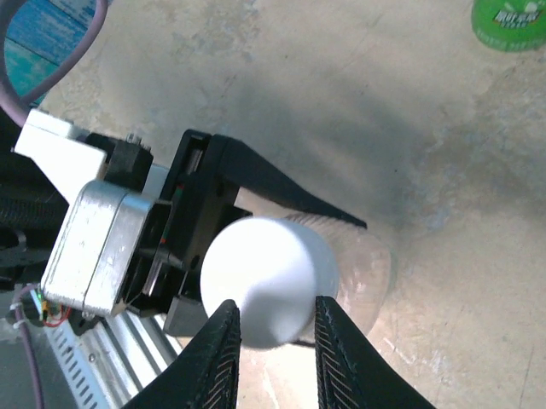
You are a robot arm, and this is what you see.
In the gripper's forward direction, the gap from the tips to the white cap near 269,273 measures 0.7 cm.
